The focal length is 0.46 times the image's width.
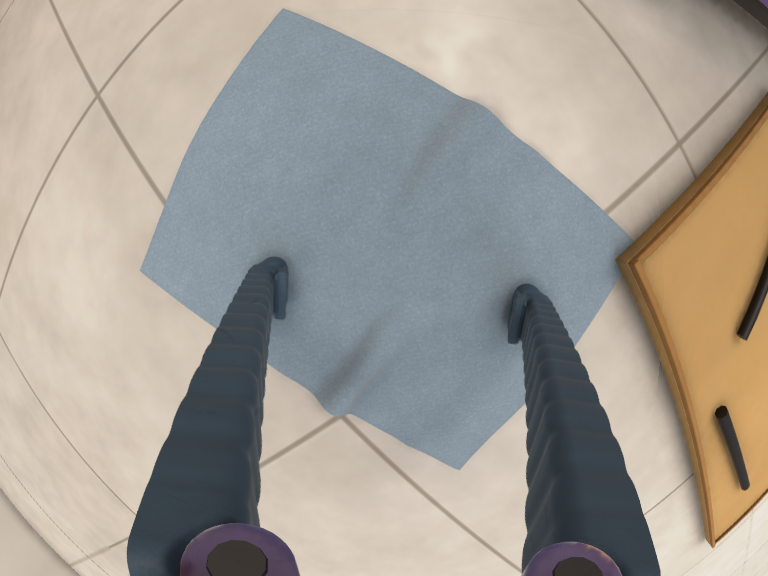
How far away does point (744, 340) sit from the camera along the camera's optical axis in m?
0.273

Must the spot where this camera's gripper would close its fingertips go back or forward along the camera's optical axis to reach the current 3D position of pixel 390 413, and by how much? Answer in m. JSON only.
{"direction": "forward", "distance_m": 0.026}

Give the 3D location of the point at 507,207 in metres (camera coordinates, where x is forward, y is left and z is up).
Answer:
(0.283, -0.104, 0.068)

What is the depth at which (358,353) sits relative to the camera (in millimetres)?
308

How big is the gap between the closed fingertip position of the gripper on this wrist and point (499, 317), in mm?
91

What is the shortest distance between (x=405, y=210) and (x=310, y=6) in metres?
0.216

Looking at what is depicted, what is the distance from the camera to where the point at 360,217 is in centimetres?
29.1

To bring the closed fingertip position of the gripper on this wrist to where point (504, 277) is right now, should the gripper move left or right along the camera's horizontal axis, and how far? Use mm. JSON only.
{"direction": "right", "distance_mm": 91}

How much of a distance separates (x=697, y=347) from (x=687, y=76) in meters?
0.300

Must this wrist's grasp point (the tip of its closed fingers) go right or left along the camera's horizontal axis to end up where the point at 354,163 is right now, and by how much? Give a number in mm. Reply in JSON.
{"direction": "left", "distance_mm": 38}

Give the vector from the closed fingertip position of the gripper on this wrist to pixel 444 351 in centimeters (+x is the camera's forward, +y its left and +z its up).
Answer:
(1.0, -4.1, -5.0)

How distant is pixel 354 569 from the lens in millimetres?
391

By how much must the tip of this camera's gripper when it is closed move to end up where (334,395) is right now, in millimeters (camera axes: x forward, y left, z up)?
(7, 58, -90)

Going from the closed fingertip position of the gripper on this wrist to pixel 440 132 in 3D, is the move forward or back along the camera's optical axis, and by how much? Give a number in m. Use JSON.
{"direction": "back", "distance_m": 0.034}

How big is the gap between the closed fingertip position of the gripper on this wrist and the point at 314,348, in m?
0.092

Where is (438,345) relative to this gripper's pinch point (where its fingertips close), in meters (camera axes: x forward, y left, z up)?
(0.009, -0.035, -0.044)

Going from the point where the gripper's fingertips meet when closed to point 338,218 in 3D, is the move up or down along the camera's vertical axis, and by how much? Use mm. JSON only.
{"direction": "up", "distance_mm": 65}

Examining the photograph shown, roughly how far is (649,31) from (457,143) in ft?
0.905

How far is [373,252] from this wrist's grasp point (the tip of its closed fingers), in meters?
0.044

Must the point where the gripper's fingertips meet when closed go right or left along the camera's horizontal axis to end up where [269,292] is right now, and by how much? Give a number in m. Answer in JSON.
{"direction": "left", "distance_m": 0.086}
